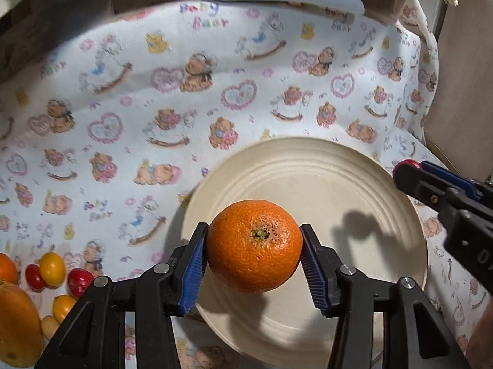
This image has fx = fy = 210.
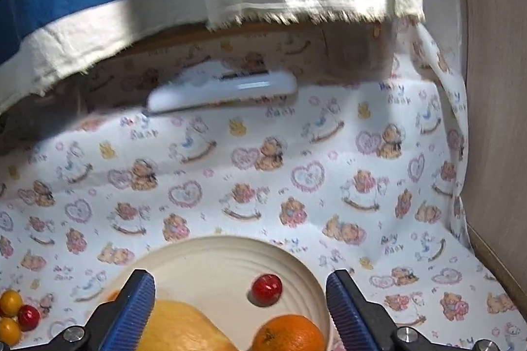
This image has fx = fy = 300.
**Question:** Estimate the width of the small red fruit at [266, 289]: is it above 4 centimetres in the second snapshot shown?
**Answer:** No.

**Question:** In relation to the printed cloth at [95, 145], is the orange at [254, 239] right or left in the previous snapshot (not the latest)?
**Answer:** Right.

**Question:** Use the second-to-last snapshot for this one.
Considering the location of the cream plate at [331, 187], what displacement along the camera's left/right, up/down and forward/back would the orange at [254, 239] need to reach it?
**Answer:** Right 7.3 centimetres, up 1.5 centimetres, forward 9.8 centimetres.

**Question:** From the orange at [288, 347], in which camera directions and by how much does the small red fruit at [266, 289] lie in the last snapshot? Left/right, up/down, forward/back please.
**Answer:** Left 0.8 centimetres, up 1.4 centimetres, forward 7.3 centimetres.

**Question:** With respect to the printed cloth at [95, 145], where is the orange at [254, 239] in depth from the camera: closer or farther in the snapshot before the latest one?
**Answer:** Closer.

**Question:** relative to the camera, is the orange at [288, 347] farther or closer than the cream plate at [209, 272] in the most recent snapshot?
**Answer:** Closer.

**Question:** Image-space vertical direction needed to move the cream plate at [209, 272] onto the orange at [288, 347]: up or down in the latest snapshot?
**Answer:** Down.

